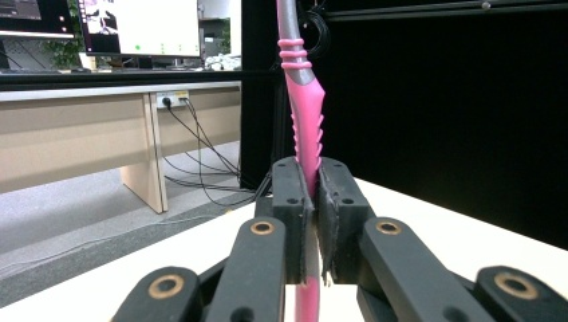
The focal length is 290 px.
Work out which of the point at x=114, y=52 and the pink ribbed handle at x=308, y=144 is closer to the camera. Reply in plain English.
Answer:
That's the pink ribbed handle at x=308, y=144.
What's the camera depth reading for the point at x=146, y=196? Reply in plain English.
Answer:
That's 1.63 m.
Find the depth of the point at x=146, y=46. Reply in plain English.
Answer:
1.52 m or so.
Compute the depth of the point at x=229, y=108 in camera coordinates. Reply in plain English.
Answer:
About 1.64 m.
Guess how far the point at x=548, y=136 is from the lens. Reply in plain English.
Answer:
Close to 0.81 m.
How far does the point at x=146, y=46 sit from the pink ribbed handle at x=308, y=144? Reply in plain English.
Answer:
Close to 1.72 m.
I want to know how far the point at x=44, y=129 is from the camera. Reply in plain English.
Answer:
1.11 m from the camera.
